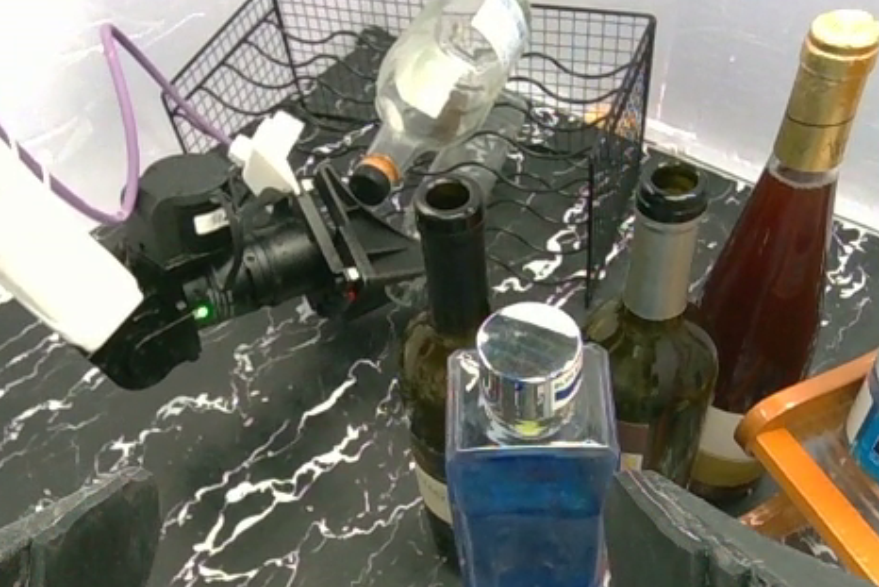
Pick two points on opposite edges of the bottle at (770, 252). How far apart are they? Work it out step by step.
Real span ≈ 4.6 cm
Endpoints: (728, 243), (822, 264)
Span in the image = sqrt((822 - 728)^2 + (264 - 243)^2) = 96 px
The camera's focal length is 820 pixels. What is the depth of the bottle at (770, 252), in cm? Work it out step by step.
Depth = focal length * real span / span in the image = 820 * 4.6 / 96 = 39.3 cm
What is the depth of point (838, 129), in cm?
35.2
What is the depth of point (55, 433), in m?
0.659
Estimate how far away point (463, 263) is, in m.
0.353
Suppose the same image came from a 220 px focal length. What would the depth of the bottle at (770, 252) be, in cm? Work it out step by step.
Depth = focal length * real span / span in the image = 220 * 4.6 / 96 = 10.5 cm
